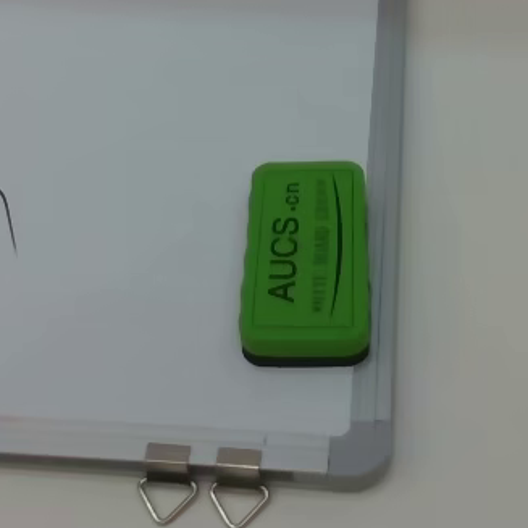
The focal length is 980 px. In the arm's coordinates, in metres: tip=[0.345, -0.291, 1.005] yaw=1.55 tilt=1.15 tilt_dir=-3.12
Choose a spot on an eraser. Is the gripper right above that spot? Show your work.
Eraser: pixel (309, 264)
Going straight down, the gripper lands: below the picture
Gap right in the picture ≈ -0.003 m
Gap up in the picture ≈ 0.218 m
Picture right, in the arm's axes = (cos(yaw), sin(yaw)) = (cos(1.55), sin(1.55)) = (0.021, 1.000)
Picture up, in the arm's axes = (-sin(yaw), cos(yaw)) = (-1.000, 0.021)
Move = gap right · picture right + gap up · picture up = -0.003 · (0.021, 1.000) + 0.218 · (-1.000, 0.021) = (-0.218, 0.002) m
Goal = tip + move = (0.345, -0.291) + (-0.218, 0.002) = (0.127, -0.289) m
Distance to move = √((-0.218)² + 0.002²) = 0.218 m
Lined up (within 0.02 m)? 0.218 ≥ 0.02, so no
